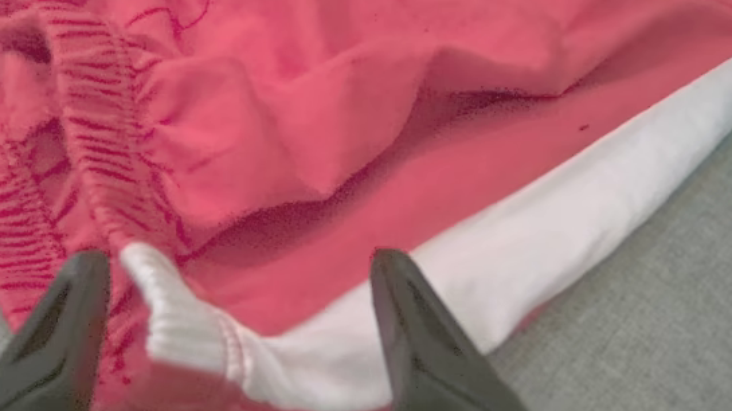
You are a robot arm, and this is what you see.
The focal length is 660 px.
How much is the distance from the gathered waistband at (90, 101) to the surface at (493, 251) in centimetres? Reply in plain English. Best guess: 9.7 centimeters.
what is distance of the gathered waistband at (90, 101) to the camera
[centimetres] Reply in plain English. Approximately 13.2 centimeters.
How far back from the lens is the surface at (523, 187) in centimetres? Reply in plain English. 18.0 centimeters, roughly.
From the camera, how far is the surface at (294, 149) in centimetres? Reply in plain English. Its depth is about 14.8 centimeters.
